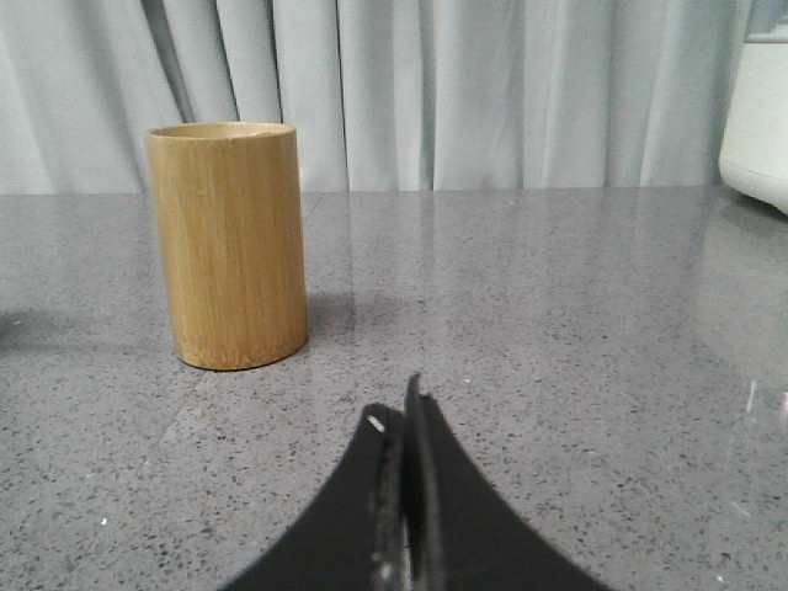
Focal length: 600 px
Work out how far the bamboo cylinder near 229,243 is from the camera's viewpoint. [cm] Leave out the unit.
32.1

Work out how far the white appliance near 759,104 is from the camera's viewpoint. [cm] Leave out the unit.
59.3

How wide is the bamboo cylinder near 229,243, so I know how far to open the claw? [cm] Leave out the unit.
7.8

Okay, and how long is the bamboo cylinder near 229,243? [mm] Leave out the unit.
150

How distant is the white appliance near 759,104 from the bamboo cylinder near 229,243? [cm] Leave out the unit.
54.1

